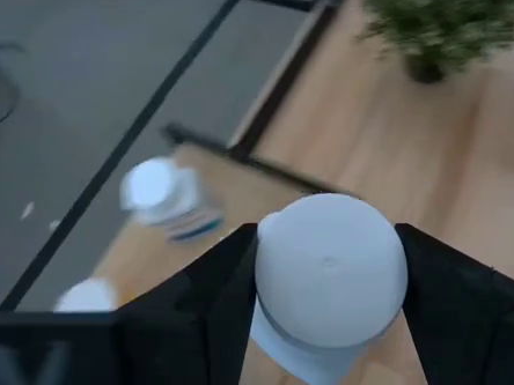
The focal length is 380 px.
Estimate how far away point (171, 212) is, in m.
0.278
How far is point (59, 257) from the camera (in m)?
1.506
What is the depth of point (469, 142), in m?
0.482
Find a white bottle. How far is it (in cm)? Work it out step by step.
Pixel: (330, 272)
Endpoints: (256, 284), (405, 294)
Apparent size = √((405 − 256)² + (294 − 284)²) = 149 px
Real size ≈ 3.5 cm
Distance from the camera = focal length × real size ÷ apparent size = 380 × 3.5 ÷ 149 = 8.9 cm
